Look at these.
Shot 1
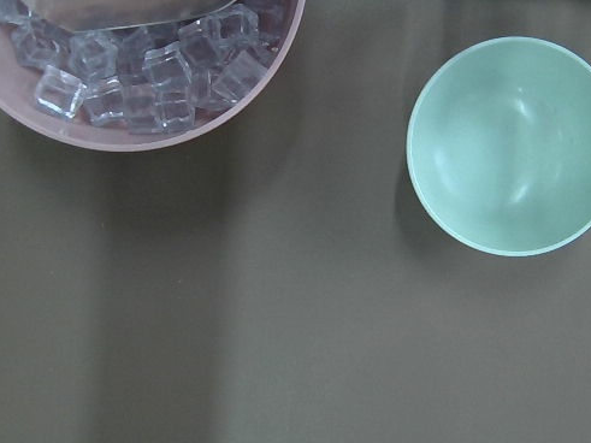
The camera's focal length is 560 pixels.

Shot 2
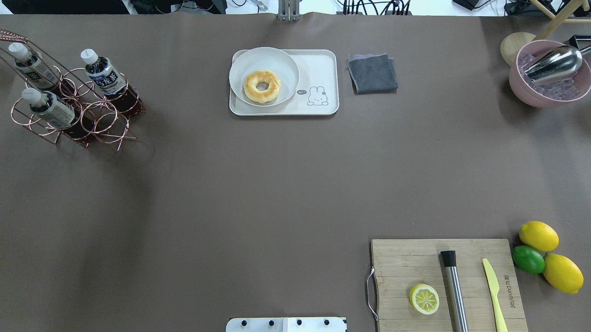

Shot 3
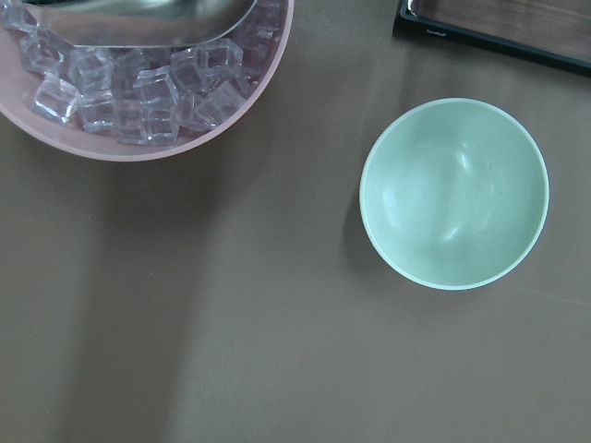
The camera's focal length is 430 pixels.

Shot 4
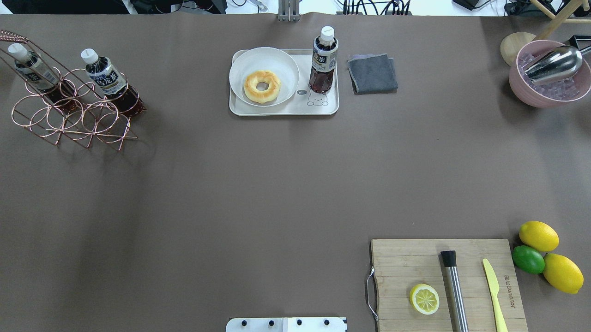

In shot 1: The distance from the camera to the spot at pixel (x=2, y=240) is 403 mm.
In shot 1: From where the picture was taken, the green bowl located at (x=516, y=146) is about 383 mm away.
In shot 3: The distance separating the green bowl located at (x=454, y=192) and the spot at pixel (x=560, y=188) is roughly 96 mm.
